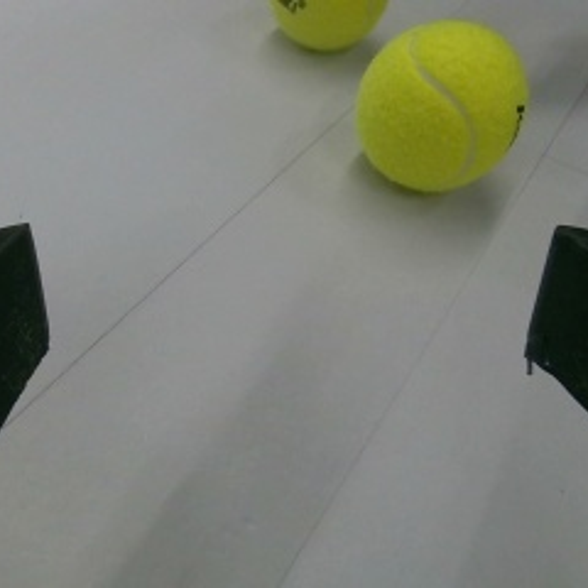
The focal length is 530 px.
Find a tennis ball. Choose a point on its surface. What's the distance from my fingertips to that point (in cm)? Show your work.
Where the fingertips would meet: pixel (277, 271), depth ≈ 10.8 cm
Tennis ball: pixel (444, 86), depth ≈ 19.1 cm
Forward = object depth - fingertip depth = 19.1 - 10.8 = 8.3 cm
Right of the fingertips ≈ 6.4 cm
Down from the fingertips ≈ -7.0 cm
Straight-line distance = √(forward² + right² + down²) = √(8.3² + 6.4² + (-7.0)²) = 12.6 cm
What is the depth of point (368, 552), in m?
0.146
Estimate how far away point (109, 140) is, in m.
0.244
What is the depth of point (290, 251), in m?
0.211
